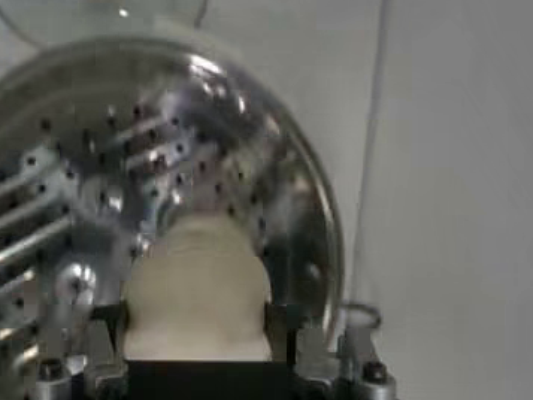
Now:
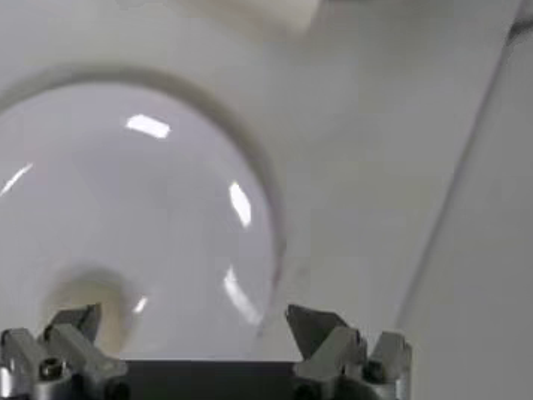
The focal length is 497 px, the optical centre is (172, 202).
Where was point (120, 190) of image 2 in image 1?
out of view
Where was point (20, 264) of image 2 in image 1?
out of view
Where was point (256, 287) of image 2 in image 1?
out of view
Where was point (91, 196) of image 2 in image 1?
out of view
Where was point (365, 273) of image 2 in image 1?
out of view
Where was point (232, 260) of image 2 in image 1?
out of view
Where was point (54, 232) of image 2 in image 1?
out of view
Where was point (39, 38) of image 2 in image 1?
out of view
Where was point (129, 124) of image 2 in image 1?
out of view
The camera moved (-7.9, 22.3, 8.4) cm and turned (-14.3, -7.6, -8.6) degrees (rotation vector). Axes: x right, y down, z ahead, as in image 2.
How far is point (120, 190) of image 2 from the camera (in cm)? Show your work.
Same point in image 1: out of view, so can't triangulate
Depth by eye ≈ 45.8 cm
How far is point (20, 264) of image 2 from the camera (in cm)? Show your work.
Same point in image 1: out of view, so can't triangulate
Depth by eye ≈ 44.8 cm
